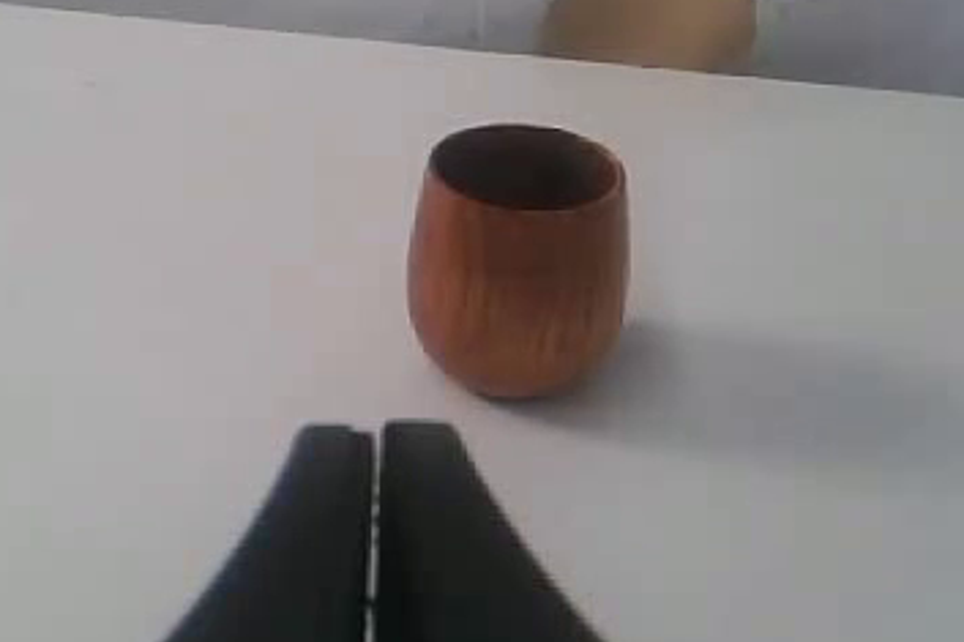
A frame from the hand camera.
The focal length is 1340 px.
Q: Before I do anything, I need to know how wide the brown cup is. I need it in inches. Return JSON.
A: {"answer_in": 2.8}
